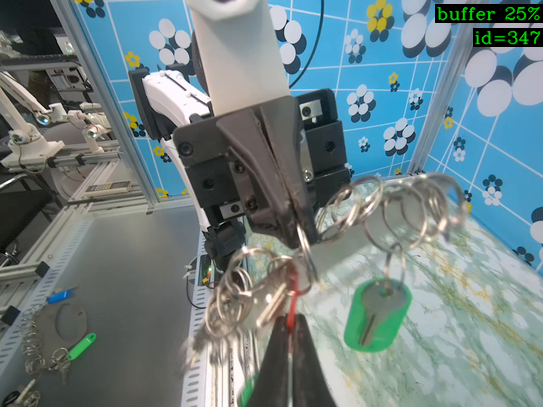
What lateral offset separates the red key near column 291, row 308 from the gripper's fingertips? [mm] right: 3 mm
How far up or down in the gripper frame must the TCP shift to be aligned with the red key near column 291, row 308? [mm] up: 8 mm
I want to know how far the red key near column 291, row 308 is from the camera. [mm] 93 mm
